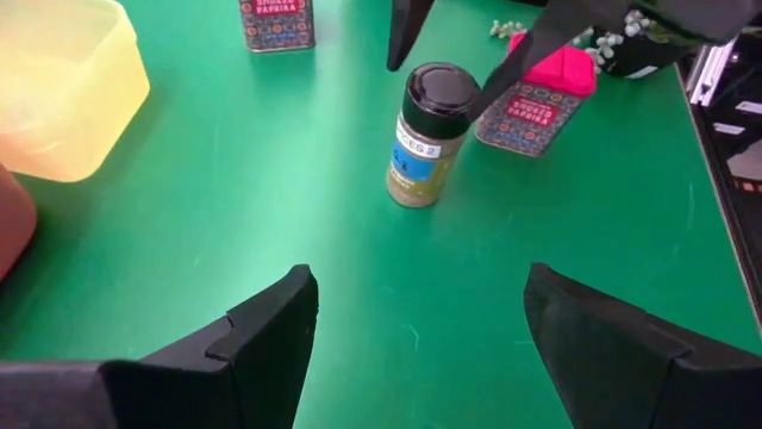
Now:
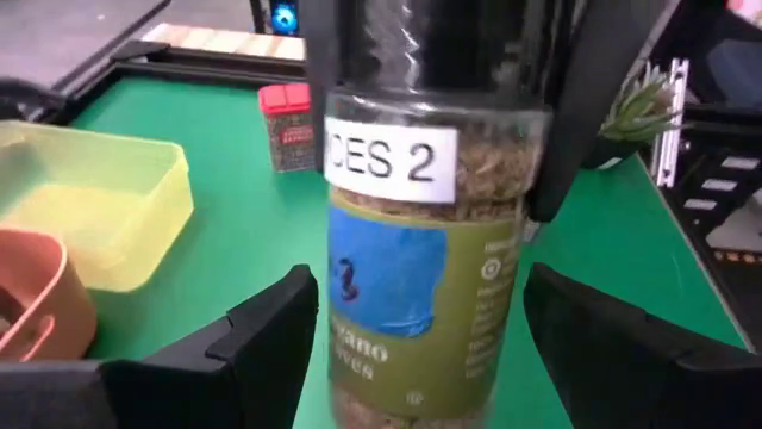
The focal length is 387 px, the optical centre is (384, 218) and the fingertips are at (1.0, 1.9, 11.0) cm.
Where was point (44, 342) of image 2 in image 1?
out of view
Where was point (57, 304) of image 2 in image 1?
out of view
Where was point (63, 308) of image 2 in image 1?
out of view
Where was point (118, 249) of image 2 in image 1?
[52, 129]
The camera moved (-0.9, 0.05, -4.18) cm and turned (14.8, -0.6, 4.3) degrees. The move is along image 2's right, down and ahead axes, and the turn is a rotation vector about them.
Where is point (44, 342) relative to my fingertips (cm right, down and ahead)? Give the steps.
Same point in image 1: out of view, so can't triangulate
Depth by eye ≈ 23.3 cm
Right of the camera ≈ -20.8 cm
Down from the camera ≈ 7.6 cm
From the fingertips = (right, down, depth) - fingertips = (-20.8, 7.6, 23.3) - (1.0, 1.9, 11.0) = (-21.8, 5.7, 12.3) cm
Between the fingers? no
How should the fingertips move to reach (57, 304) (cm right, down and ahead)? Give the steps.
Same point in image 1: out of view, so can't triangulate
Depth by eye ≈ 23.6 cm
Right of the camera ≈ -20.2 cm
Down from the camera ≈ 5.3 cm
From the fingertips = (right, down, depth) - fingertips = (-20.2, 5.3, 23.6) - (1.0, 1.9, 11.0) = (-21.2, 3.4, 12.6) cm
Between the fingers? no
